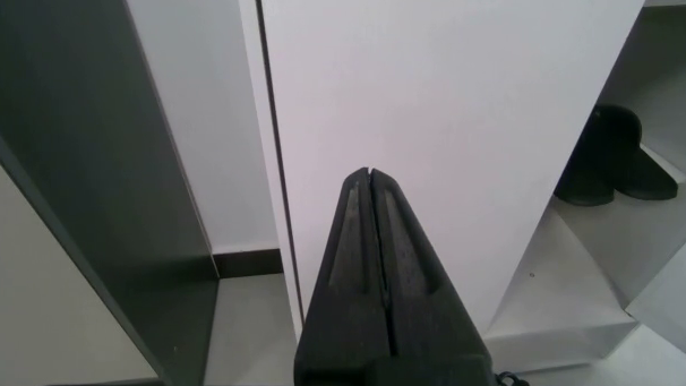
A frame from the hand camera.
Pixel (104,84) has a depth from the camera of 347 millimeters.
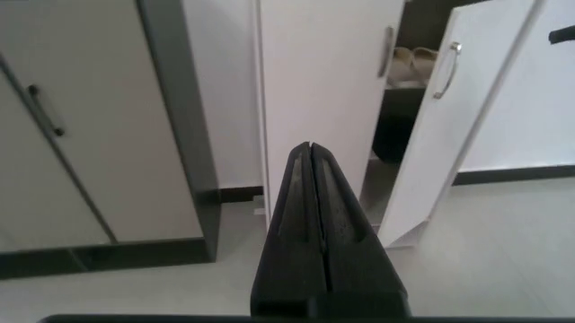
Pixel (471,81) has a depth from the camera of 560 millimeters.
